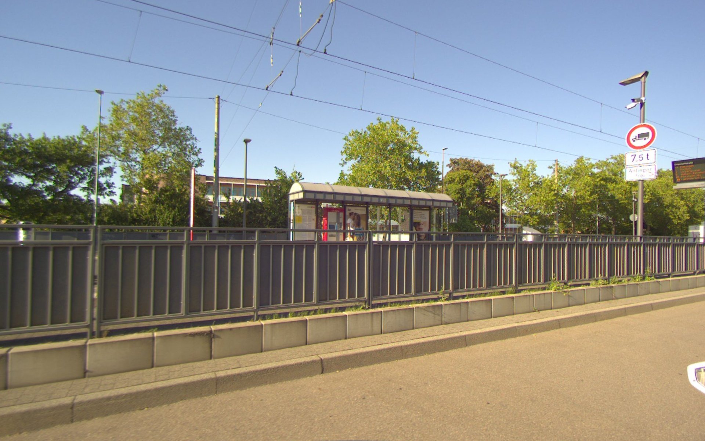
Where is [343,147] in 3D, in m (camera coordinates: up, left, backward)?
(7.26, 1.11, -35.89)

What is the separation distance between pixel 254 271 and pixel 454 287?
2.90 metres

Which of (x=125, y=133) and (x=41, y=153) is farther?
(x=125, y=133)

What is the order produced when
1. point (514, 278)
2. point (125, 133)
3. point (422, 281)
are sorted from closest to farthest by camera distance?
point (422, 281) → point (514, 278) → point (125, 133)

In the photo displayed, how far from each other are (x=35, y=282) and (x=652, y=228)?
90.2m

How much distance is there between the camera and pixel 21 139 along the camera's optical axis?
23624mm

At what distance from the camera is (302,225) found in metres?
16.7

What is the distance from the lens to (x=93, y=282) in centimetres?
318

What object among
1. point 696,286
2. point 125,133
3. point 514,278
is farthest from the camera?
point 125,133

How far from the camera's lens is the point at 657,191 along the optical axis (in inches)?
2448

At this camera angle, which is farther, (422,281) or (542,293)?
(542,293)

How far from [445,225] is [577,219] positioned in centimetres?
2712

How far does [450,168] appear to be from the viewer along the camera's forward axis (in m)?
55.2

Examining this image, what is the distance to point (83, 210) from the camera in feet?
80.0

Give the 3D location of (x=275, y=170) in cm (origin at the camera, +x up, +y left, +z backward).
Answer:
(440, 693, -3158)

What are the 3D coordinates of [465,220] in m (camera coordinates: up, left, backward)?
(0.30, -12.86, -42.19)

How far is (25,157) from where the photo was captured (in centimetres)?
2416

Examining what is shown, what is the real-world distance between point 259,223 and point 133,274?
93.8 ft

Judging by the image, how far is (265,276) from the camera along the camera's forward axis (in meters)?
3.93

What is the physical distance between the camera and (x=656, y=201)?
2482 inches

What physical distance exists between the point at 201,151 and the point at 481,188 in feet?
137

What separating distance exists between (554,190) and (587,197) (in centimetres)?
604

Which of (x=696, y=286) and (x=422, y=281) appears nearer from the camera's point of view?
(x=422, y=281)
